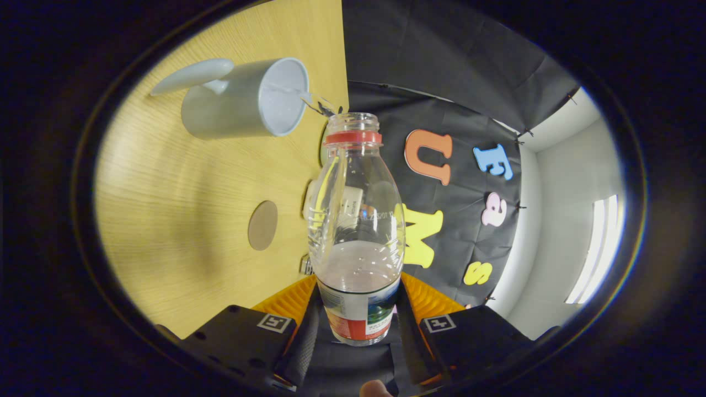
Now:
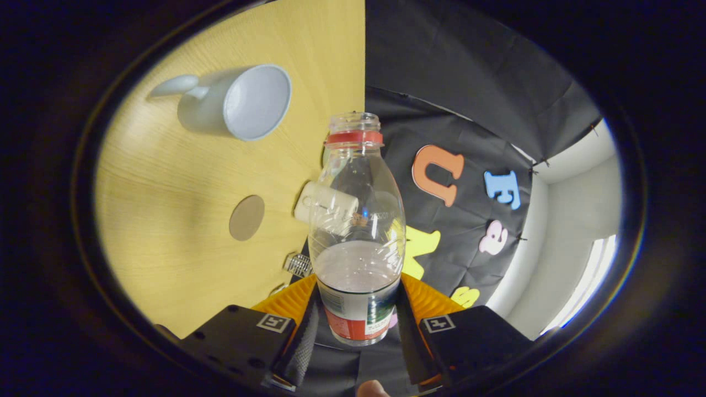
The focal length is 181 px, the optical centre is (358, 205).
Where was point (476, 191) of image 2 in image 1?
[469, 167]
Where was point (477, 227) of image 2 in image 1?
[476, 201]
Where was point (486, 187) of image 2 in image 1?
[477, 162]
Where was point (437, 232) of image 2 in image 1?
[439, 212]
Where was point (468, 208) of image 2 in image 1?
[464, 184]
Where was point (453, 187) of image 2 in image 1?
[446, 166]
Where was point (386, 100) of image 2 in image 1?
[368, 92]
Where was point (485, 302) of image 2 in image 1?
[500, 274]
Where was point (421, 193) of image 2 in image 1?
[417, 176]
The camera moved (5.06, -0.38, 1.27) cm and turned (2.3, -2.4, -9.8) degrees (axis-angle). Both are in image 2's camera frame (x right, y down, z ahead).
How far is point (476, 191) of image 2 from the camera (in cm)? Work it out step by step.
Same point in image 1: (469, 167)
Lens distortion: too large to triangulate
Depth ≈ 90.0 cm
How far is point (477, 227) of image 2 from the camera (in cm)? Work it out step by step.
Same point in image 1: (476, 201)
Lens distortion: too large to triangulate
Depth ≈ 88.8 cm
